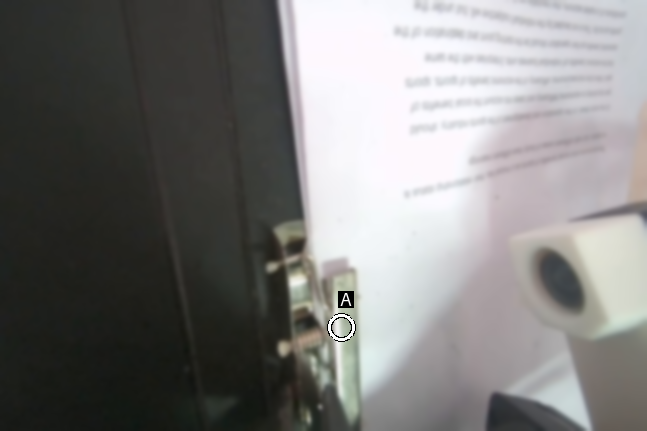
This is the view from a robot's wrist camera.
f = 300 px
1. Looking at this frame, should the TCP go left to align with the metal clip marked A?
nope
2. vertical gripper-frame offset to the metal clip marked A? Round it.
Go 3 centimetres up.
